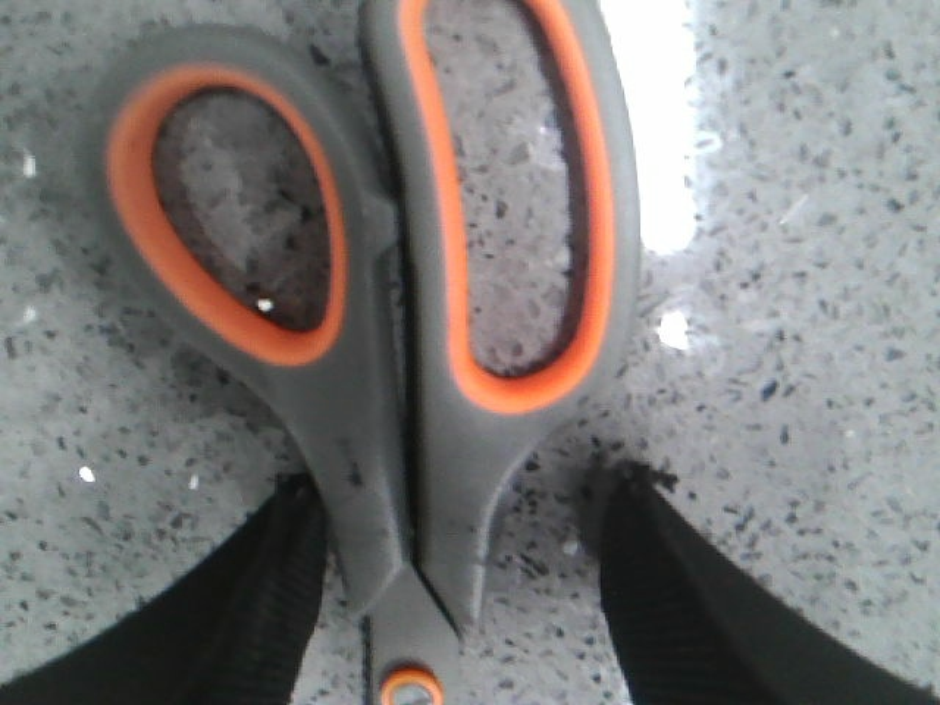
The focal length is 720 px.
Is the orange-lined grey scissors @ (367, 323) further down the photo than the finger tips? No.
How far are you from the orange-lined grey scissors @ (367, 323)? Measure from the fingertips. 37 mm.
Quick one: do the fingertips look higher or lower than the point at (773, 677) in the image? Higher.
